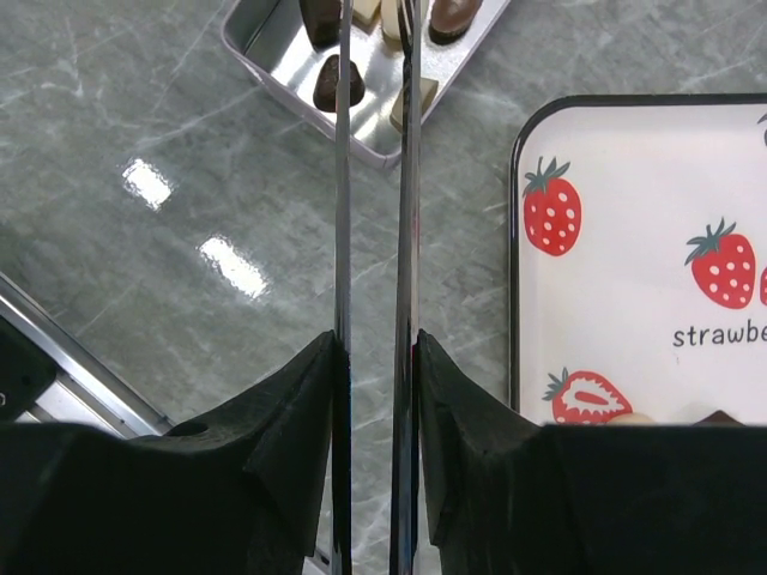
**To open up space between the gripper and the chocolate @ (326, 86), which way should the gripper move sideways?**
right

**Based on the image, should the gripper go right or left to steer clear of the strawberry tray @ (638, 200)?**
left

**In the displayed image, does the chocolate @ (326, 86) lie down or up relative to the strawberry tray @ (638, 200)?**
up

